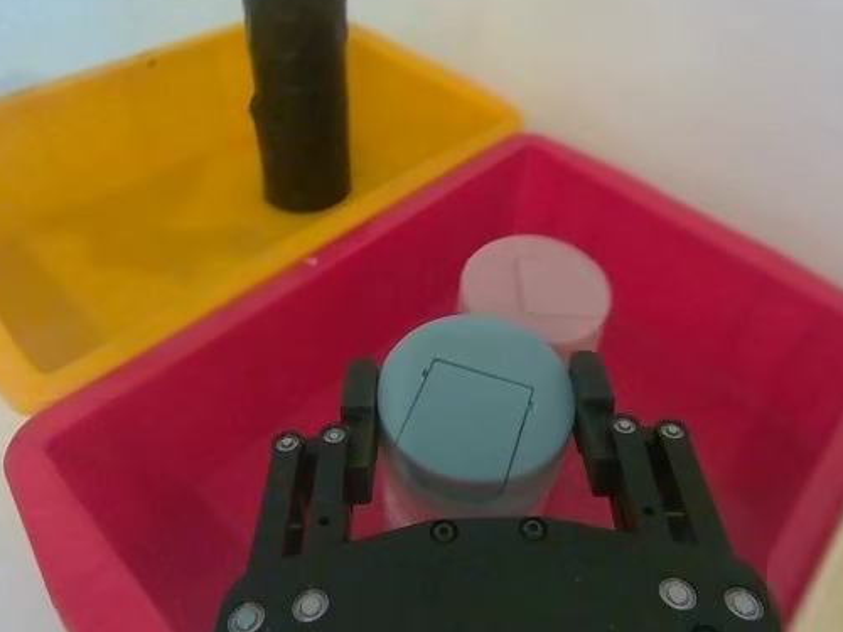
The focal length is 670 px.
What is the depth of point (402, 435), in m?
0.15
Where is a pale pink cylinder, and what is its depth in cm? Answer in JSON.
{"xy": [531, 299], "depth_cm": 21.5}
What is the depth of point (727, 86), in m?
0.34
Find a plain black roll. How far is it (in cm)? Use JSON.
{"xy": [300, 37], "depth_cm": 29.1}
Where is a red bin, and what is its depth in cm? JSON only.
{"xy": [714, 280], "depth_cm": 27.1}
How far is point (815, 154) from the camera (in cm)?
32.3
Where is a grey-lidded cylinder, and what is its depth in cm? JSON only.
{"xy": [467, 408], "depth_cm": 15.6}
